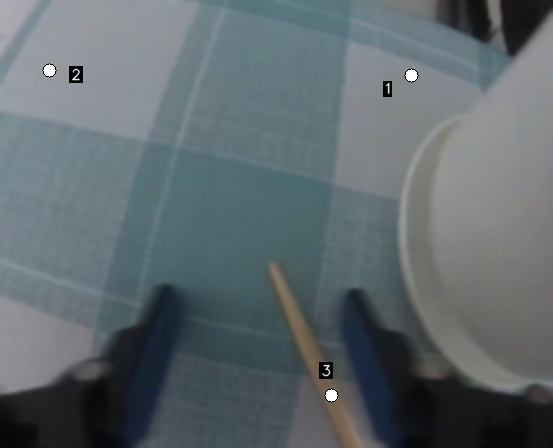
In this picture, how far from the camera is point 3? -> About 4.6 inches.
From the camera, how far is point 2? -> About 5.1 inches.
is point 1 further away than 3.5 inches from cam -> Yes.
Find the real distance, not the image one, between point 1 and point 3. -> About 5.4 inches.
